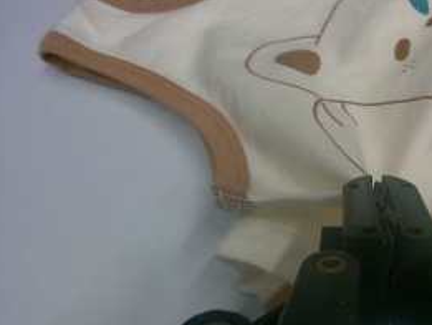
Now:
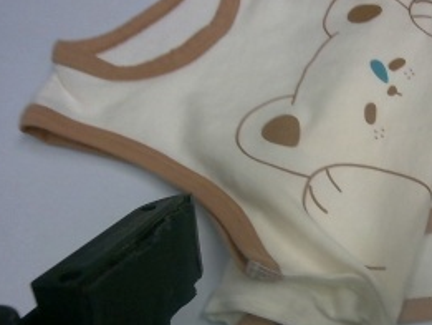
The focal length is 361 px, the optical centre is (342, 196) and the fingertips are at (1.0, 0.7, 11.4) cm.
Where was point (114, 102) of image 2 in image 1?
[131, 33]
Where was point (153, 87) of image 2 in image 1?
[171, 19]
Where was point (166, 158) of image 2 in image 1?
[171, 83]
